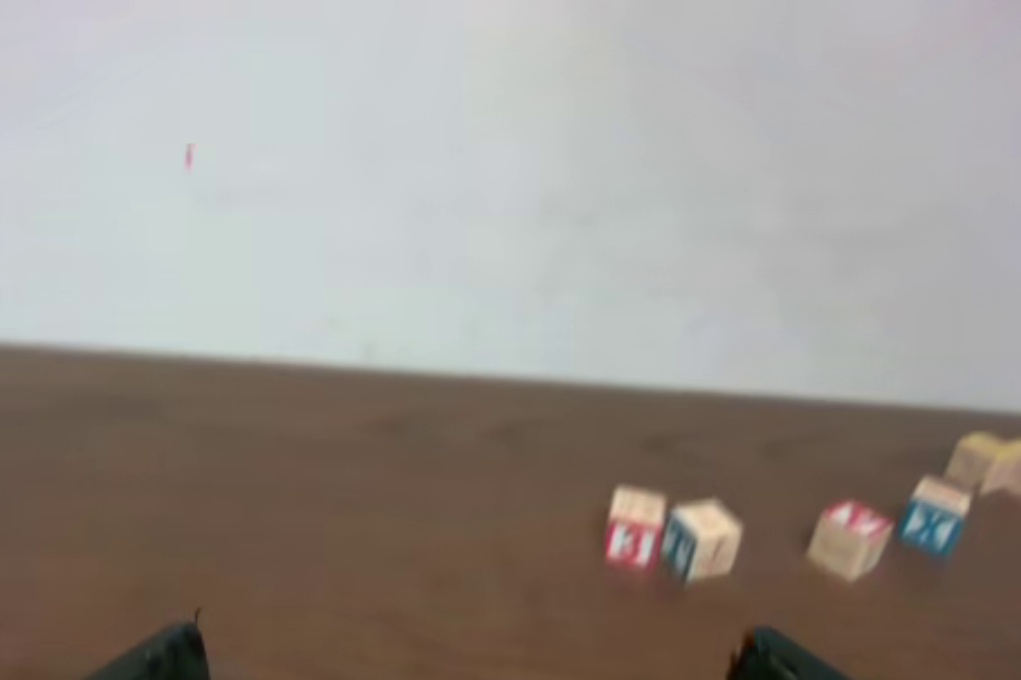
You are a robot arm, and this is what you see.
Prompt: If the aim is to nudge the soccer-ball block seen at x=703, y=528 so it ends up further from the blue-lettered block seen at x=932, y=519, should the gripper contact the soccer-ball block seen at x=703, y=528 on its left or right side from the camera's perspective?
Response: right

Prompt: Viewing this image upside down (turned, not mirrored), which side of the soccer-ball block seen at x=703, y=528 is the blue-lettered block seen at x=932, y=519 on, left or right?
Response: left

